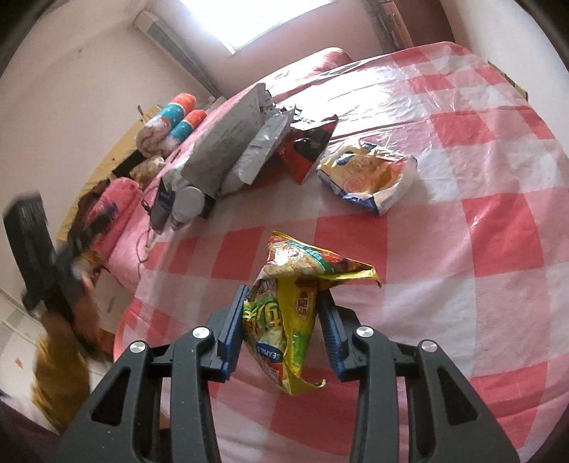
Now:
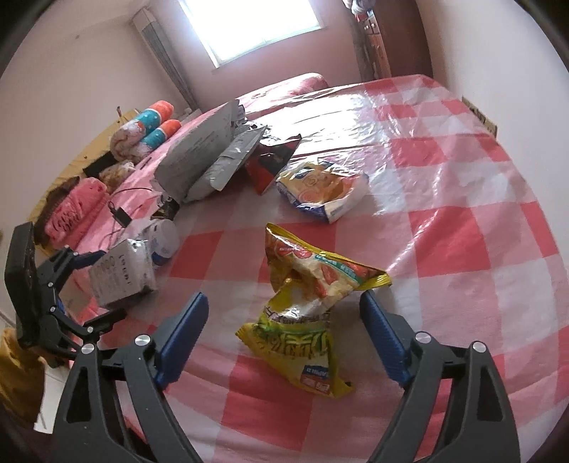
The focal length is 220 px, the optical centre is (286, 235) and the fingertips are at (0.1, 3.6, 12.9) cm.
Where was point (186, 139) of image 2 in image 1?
[212, 132]
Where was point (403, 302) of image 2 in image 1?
[458, 306]
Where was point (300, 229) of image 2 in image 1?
[347, 222]
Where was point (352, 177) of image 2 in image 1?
[400, 161]
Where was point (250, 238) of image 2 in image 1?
[295, 232]
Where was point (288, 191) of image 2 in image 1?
[331, 180]
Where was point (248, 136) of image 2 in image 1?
[276, 121]
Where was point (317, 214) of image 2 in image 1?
[365, 205]
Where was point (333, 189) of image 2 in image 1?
[380, 175]
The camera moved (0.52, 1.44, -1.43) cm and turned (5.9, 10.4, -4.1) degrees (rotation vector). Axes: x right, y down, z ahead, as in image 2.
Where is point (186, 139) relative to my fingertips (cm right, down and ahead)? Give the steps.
Match in image 1: (212, 132)
Lens distortion: too large to triangulate
Depth ≈ 21.0 cm
Right of the camera ≈ -11.2 cm
Down from the camera ≈ -10.7 cm
From the fingertips = (right, down, depth) - fingertips = (-11.2, -10.7, 21.0) - (0.1, 3.6, 12.9) = (-11.3, -14.3, 8.1) cm
Between the fingers? no
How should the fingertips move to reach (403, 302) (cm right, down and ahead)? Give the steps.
Match in image 1: (458, 306)
Lens distortion: too large to triangulate
Depth ≈ 11.2 cm
Right of the camera ≈ 6.9 cm
Down from the camera ≈ 4.0 cm
From the fingertips = (right, down, depth) - fingertips = (6.9, 4.0, 11.2) - (0.1, 3.6, 12.9) = (6.8, 0.4, -1.7) cm
Between the fingers? no
